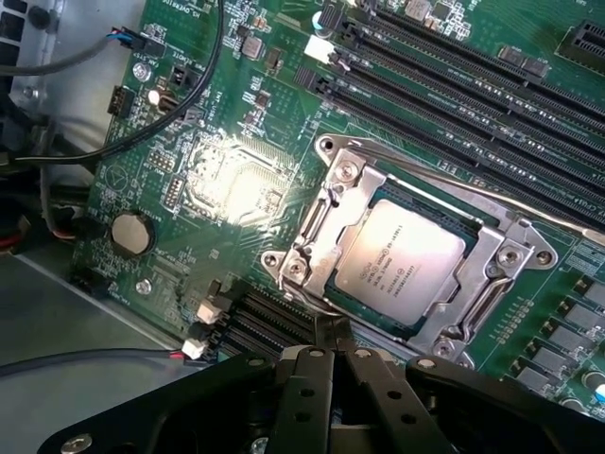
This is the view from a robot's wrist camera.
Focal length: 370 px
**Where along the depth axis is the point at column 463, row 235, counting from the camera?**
Roughly 0.143 m.

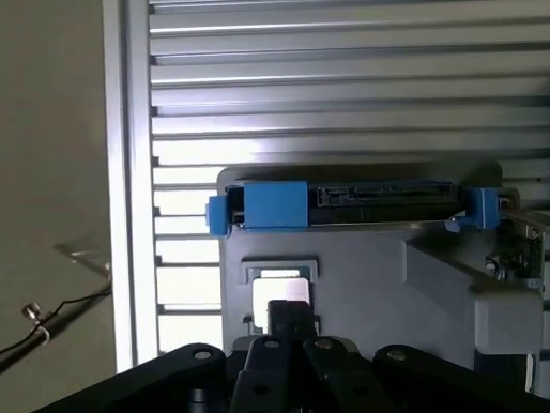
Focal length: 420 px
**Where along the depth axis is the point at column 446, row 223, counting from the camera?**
Roughly 0.188 m.

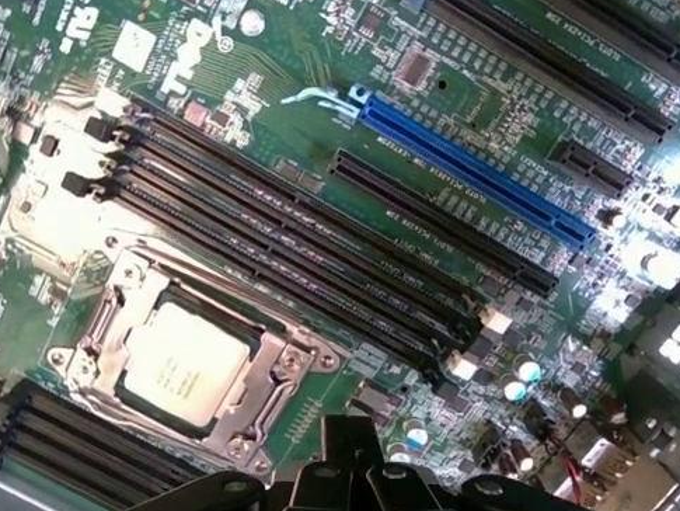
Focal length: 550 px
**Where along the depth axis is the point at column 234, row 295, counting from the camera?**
Roughly 0.206 m.

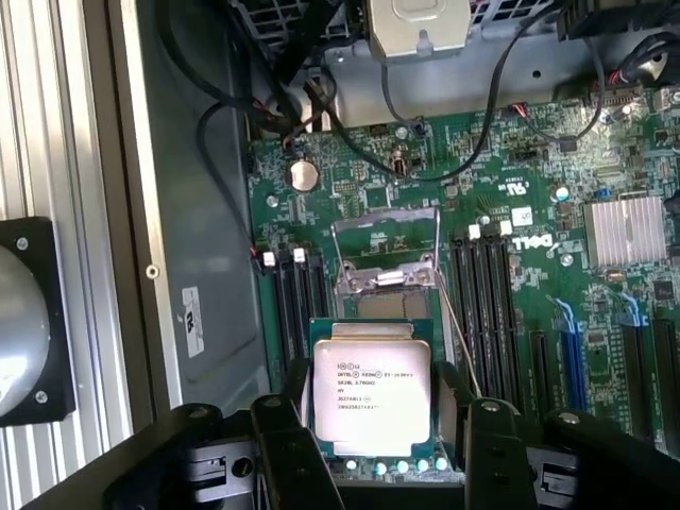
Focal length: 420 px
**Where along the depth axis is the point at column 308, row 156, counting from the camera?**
Roughly 0.295 m.

